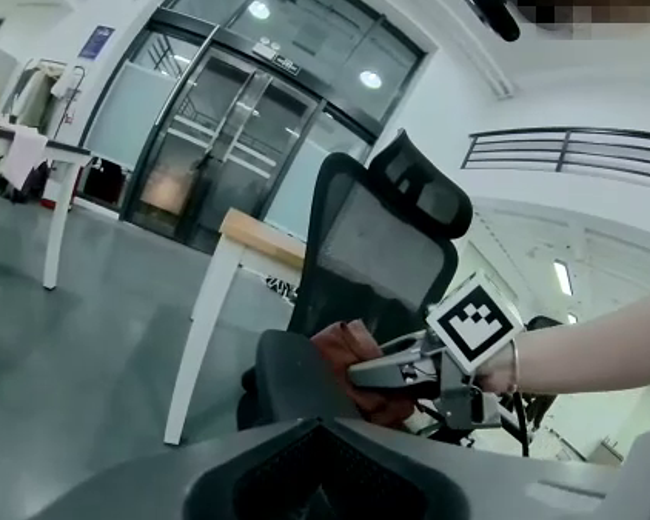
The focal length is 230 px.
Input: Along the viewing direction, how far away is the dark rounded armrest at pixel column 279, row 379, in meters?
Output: 0.175
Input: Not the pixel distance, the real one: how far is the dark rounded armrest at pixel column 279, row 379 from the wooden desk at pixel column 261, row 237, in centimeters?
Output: 37.4
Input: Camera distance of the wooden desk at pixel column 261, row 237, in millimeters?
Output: 503
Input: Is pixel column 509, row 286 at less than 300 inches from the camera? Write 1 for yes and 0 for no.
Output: 1
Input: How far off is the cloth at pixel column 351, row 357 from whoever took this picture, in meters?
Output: 0.266
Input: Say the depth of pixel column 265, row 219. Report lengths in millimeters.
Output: 3020
